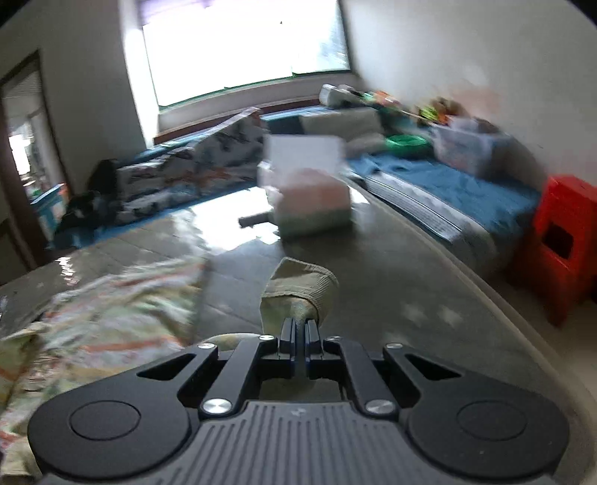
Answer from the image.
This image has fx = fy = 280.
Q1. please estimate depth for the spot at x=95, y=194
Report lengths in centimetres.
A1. It's 132.2 centimetres away.

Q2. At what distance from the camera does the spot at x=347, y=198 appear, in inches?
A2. The depth is 15.1 inches.

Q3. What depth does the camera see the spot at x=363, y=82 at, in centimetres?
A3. 240.6 centimetres, roughly.

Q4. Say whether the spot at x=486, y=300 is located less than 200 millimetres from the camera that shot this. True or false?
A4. False

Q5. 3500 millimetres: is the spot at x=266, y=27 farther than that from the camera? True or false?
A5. False

